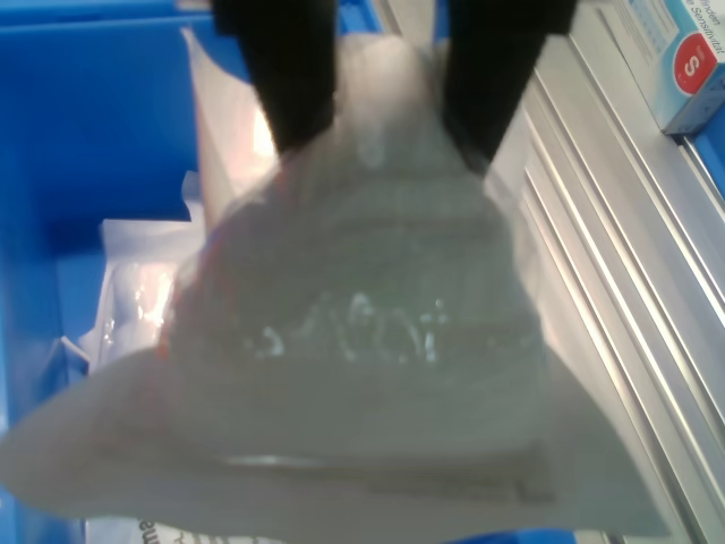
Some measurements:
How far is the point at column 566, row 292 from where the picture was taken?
Maybe 14.9 in.
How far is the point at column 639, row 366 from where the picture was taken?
Maybe 14.3 in.
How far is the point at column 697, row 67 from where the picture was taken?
Maybe 16.4 in.
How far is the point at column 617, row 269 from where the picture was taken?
Maybe 15.4 in.
